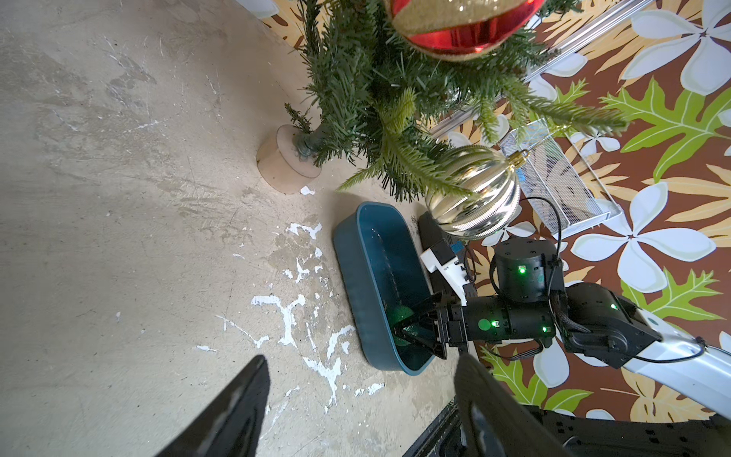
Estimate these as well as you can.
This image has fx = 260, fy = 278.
(1) Is the tree at (382, 89) right of the gripper or left of it?
Solution: right
(2) Would moving the gripper 80 mm in its pointing direction leave it still before the tree at (382, 89)?
Solution: yep
